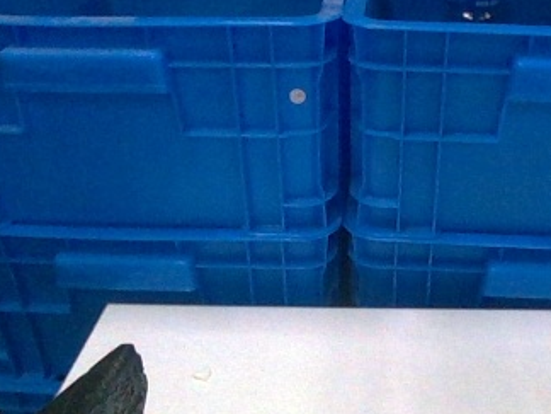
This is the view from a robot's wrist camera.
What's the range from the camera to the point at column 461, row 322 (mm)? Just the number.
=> 484
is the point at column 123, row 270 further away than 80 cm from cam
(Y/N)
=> N.
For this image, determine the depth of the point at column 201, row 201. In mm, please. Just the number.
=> 498
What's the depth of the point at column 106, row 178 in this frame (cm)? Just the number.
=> 49.8
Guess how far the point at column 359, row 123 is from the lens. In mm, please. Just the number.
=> 466
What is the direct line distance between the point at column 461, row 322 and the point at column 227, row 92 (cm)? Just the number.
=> 23.0
